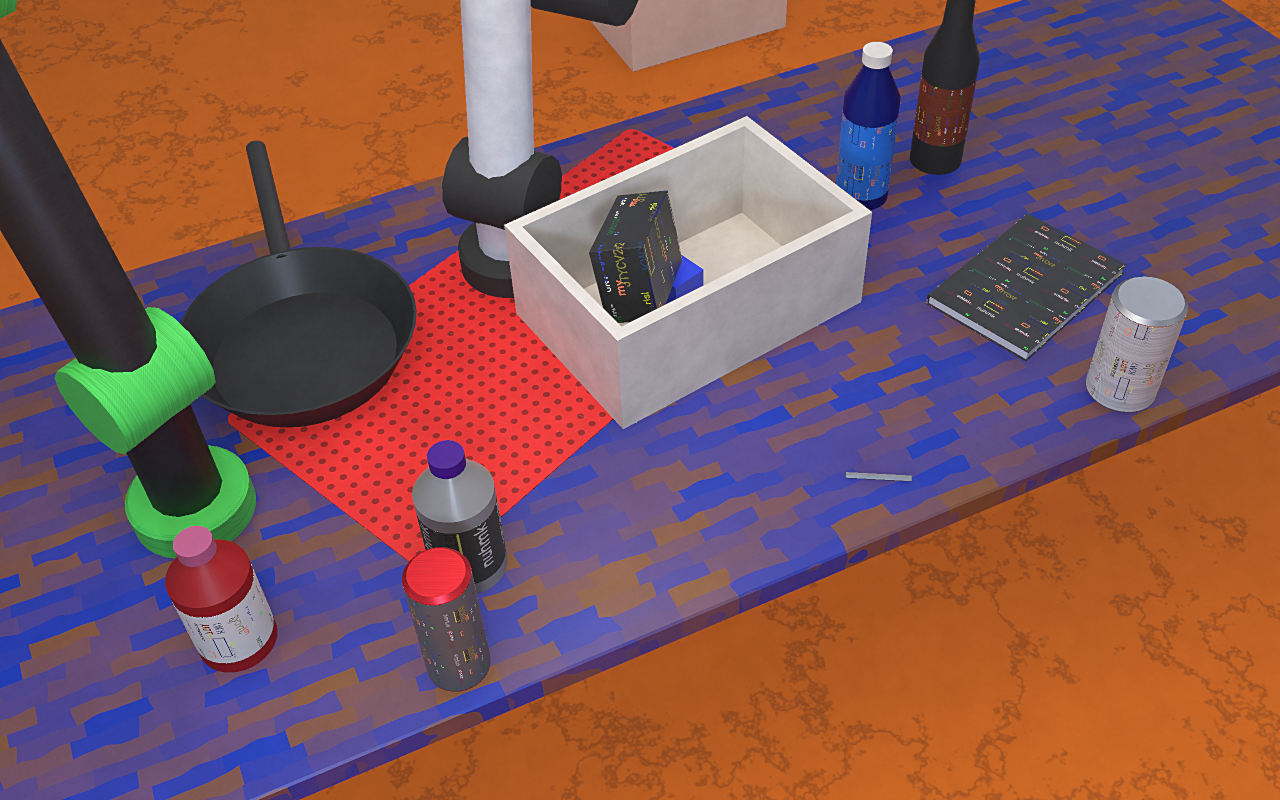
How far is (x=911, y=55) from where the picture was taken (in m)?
1.69

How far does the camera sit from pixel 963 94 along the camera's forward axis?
1.44 meters

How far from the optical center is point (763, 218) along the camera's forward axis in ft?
4.75

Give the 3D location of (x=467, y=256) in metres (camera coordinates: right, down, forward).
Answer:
(-0.182, -0.152, 1.396)

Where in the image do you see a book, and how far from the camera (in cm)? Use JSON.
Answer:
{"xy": [1026, 286], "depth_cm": 137.1}

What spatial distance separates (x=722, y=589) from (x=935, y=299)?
0.42 meters

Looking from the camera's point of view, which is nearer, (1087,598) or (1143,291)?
(1143,291)

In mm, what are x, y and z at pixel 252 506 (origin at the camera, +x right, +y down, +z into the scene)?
(-355, 98, 1210)

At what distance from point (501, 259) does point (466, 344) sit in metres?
0.10

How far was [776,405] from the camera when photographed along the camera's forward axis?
1.29m

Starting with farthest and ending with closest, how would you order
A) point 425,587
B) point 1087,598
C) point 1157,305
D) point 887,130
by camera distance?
point 1087,598, point 887,130, point 1157,305, point 425,587

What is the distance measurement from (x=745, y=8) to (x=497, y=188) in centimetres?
160.0

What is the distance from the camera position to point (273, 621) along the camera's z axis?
111.8 cm

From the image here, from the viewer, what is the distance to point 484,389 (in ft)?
4.31

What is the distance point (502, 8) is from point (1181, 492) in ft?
4.22

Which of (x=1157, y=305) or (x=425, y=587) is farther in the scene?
(x=1157, y=305)

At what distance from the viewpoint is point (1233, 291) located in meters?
1.38

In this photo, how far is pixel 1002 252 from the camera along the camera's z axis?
1408 mm
